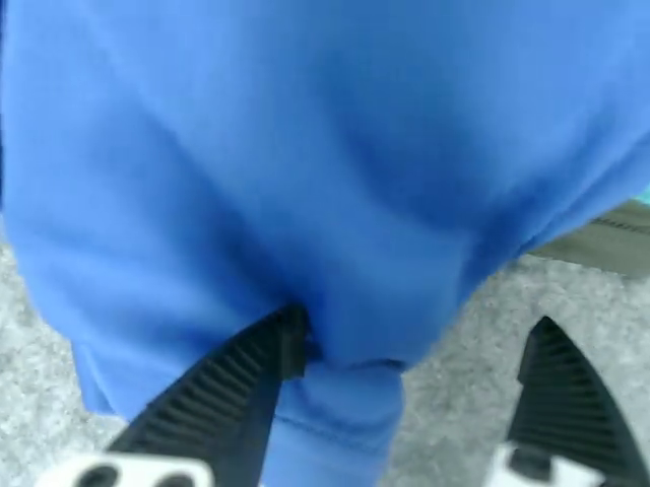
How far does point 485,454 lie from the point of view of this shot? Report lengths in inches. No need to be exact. 8 inches
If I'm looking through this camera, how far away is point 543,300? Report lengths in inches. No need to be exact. 7 inches
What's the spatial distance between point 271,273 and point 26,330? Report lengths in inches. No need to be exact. 5 inches
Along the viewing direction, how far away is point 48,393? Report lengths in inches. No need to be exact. 8 inches
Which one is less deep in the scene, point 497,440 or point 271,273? Point 271,273
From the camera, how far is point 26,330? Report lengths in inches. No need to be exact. 7 inches
